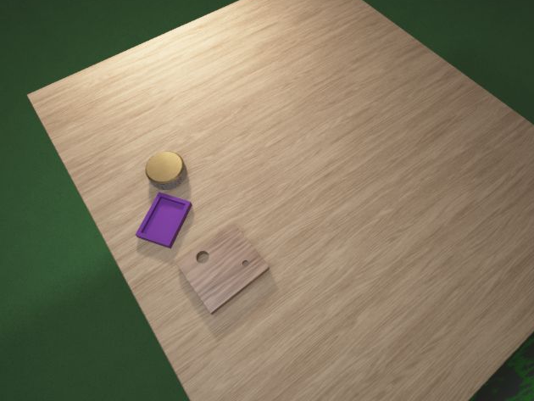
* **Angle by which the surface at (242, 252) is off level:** 0°
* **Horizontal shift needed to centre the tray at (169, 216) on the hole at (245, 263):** 8 inches
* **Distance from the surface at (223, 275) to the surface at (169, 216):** 7 inches
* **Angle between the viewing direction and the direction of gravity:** 27°
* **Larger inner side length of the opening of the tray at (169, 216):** 3 inches
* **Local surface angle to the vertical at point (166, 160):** 90°
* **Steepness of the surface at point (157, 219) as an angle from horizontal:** 0°
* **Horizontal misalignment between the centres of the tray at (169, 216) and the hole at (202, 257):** 5 inches
